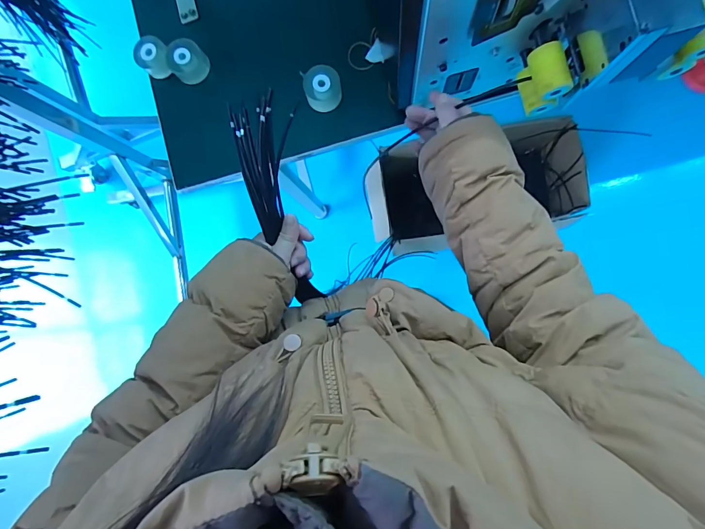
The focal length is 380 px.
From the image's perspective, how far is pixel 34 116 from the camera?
784mm

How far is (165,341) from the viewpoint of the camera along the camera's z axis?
374 mm

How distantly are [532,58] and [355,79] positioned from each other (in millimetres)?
261

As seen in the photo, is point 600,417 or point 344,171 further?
point 344,171

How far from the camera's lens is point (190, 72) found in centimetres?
59.9

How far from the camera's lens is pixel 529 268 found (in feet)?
1.150

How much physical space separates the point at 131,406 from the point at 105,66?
1265 mm

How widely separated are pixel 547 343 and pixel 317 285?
1.083 m

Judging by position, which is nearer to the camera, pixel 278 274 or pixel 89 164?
pixel 278 274

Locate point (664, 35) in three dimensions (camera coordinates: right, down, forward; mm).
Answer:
(257, -189, 315)

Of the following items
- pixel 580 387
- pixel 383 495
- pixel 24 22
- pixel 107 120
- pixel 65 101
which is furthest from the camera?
pixel 107 120

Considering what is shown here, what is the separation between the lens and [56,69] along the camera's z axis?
1087 mm

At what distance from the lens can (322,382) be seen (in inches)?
8.96

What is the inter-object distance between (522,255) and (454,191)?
0.319 ft

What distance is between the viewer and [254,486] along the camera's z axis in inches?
3.21

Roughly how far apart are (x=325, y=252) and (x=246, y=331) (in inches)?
38.57

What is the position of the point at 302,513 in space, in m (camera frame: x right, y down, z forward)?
(-0.011, 0.056, 0.085)

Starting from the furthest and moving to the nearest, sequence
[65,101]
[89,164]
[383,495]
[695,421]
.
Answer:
[89,164] > [65,101] > [695,421] > [383,495]

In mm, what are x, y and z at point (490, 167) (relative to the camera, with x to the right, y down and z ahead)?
(140, -98, 387)

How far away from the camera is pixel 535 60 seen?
413mm

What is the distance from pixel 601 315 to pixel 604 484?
182mm

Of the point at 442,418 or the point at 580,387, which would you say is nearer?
the point at 442,418

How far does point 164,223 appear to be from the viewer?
1183 millimetres
